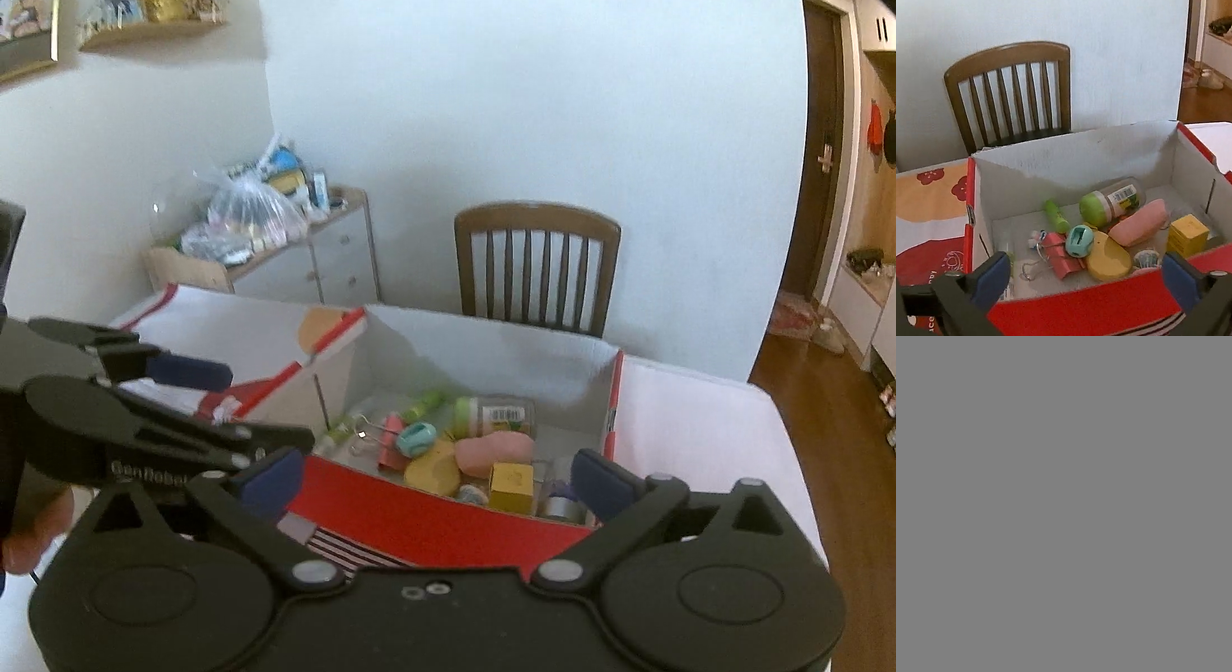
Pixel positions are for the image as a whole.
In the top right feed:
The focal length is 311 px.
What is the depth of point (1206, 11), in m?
2.489
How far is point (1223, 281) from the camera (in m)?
0.092
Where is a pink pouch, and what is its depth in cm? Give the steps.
Pixel: (1138, 224)
Endpoints: (1116, 242), (1166, 208)
Apparent size = sqrt((1166 - 1116)^2 + (242 - 208)^2) = 60 px
True size ≈ 6.7 cm
Distance from the camera = focal length * true size / apparent size = 311 * 6.7 / 60 = 34.7 cm
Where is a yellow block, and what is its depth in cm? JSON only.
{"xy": [1187, 236], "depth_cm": 28.7}
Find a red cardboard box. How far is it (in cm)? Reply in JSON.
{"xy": [1082, 310], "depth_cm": 22.9}
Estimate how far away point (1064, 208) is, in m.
0.432
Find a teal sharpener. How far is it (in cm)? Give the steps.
Pixel: (1080, 240)
Endpoints: (1074, 257), (1085, 225)
Apparent size = sqrt((1085 - 1074)^2 + (257 - 225)^2) = 34 px
True size ≈ 3.7 cm
Distance from the camera = focal length * true size / apparent size = 311 * 3.7 / 34 = 33.8 cm
